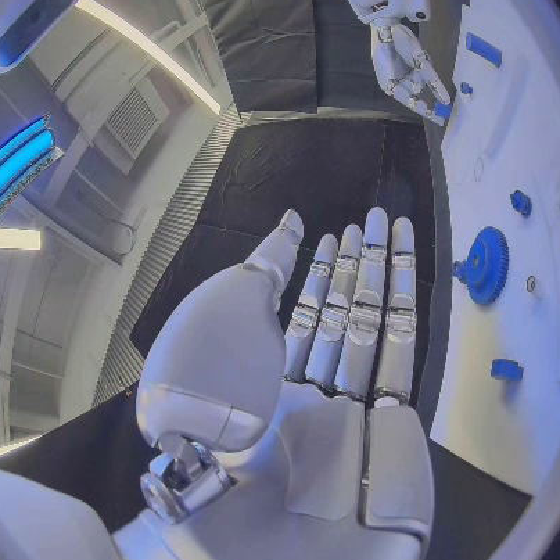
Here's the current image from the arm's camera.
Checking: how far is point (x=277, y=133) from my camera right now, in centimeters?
Approximately 108.6 cm.
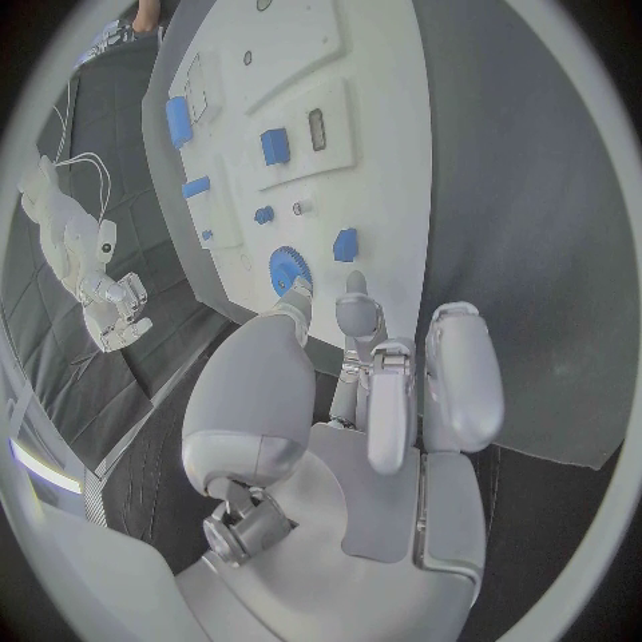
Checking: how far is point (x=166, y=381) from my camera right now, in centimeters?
Approximately 91.8 cm.
